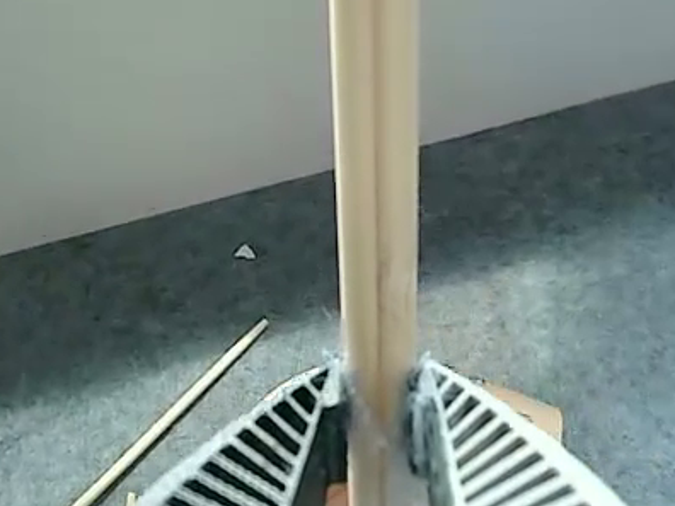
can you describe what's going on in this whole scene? a gripper with two white ribbed fingers is holding pale wooden sticks upright in front of the camera. below is a grey carpet, partly in shadow, with another thin stick and a small pale scrap lying on it. a plain light wall runs along the back.
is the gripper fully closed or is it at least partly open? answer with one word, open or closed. open
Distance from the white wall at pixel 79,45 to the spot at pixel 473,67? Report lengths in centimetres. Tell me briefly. I get 21.5 centimeters.
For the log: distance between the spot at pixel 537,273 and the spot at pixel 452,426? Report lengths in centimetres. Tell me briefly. ~33.3 centimeters
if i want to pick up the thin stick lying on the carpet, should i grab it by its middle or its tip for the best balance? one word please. middle
